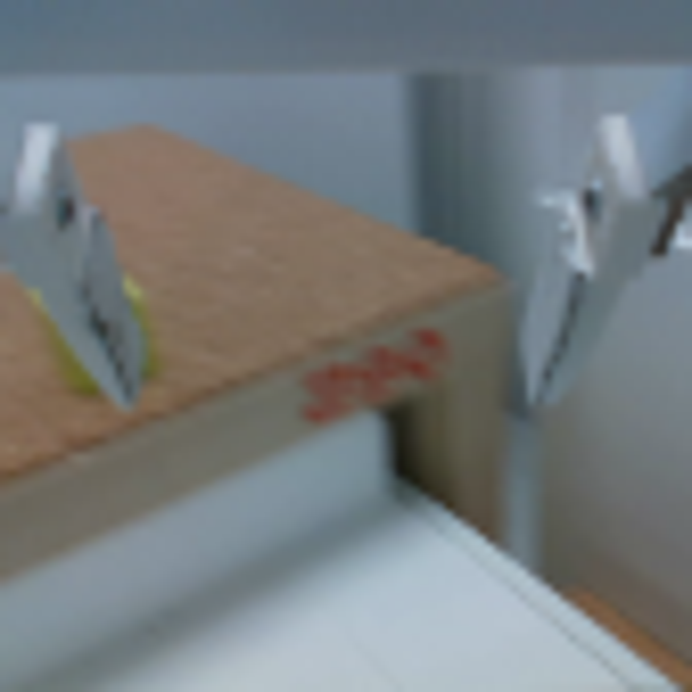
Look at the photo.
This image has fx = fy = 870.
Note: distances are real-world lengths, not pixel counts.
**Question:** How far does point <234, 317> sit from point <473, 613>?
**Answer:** 6.9 in

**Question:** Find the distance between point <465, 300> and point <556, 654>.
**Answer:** 6.6 in

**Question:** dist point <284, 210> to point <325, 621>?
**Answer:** 10.1 in

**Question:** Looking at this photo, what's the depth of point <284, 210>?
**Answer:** 21.1 in

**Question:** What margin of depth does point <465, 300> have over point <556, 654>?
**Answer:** 2.3 in

